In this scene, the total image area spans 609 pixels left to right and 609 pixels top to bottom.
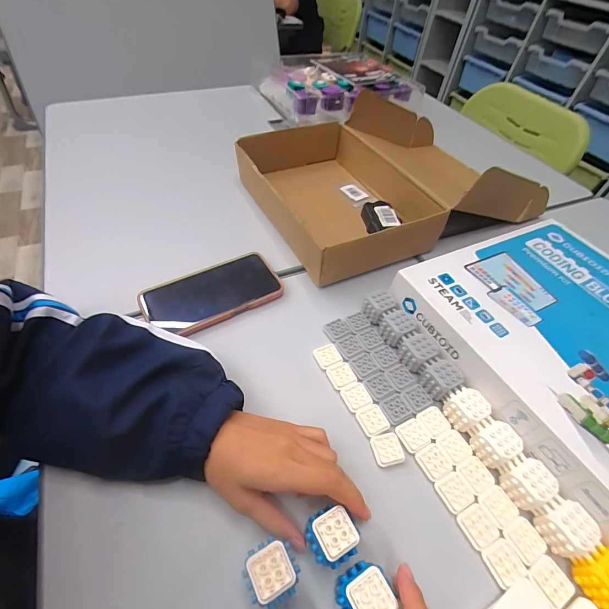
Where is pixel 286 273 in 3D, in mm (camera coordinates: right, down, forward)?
(-25, -43, 466)

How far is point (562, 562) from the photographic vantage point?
270mm

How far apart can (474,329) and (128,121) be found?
38.51 inches

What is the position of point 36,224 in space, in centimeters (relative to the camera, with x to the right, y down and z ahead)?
(-107.5, -32.2, 132.7)

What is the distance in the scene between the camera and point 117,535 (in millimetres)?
264

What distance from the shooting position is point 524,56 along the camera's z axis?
62.66 inches

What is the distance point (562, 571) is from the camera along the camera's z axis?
0.868ft

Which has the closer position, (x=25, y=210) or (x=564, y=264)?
(x=564, y=264)

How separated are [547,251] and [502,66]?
2.02m

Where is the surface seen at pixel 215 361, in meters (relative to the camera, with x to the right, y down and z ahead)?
(-0.088, 0.056, 0.325)

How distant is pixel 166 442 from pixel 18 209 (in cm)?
165.4

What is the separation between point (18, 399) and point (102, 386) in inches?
3.23

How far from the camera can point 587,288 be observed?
0.42 m

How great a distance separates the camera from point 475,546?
27.3 cm

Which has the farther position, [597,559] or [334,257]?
[334,257]

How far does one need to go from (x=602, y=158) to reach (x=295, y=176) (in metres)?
1.55

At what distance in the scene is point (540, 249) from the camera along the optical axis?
17.89 inches

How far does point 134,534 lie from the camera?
265 millimetres

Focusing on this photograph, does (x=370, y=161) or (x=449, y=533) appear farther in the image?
(x=370, y=161)

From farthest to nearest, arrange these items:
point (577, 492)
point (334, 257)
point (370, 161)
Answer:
point (370, 161) > point (334, 257) > point (577, 492)

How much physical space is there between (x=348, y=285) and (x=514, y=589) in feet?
1.10

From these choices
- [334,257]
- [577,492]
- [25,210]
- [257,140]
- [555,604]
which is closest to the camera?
[555,604]

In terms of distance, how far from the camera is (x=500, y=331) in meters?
0.36
